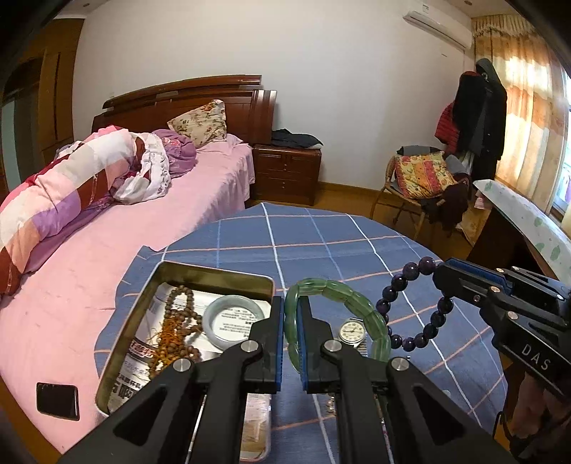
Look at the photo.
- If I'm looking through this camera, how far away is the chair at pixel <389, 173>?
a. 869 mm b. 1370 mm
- b
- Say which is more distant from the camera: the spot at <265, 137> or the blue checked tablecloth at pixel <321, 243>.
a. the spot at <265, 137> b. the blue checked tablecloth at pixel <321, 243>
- a
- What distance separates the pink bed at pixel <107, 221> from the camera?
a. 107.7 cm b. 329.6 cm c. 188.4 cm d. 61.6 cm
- d
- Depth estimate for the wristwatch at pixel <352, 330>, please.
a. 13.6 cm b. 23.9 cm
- b
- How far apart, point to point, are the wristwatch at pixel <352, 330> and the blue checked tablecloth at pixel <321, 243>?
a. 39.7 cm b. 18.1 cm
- b
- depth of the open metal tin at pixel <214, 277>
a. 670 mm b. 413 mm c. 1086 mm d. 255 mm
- d
